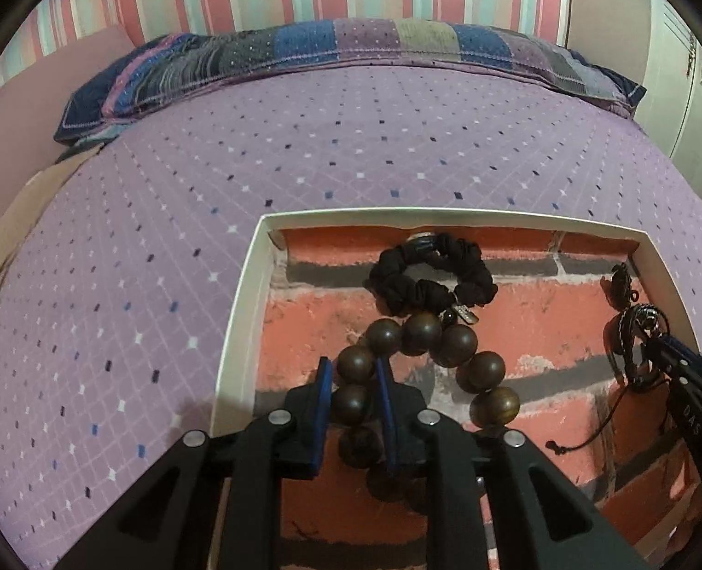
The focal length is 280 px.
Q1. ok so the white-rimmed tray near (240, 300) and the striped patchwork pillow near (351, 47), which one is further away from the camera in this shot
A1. The striped patchwork pillow lies farther out.

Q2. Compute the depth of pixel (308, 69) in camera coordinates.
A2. Close to 55.3 centimetres.

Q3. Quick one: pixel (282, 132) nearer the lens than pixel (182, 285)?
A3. No

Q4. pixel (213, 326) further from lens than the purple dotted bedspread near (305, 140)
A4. No

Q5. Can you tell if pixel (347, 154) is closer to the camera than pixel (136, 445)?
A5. No

